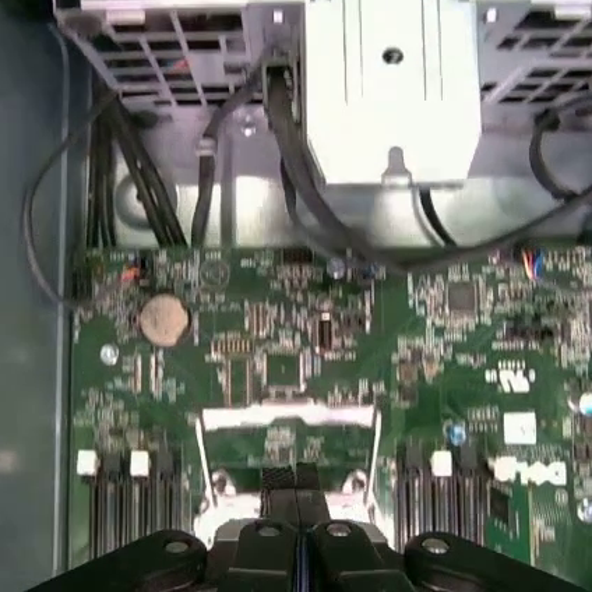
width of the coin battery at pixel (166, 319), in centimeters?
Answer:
It's about 2.1 cm across.
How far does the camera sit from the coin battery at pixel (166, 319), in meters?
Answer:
0.226 m, roughly.
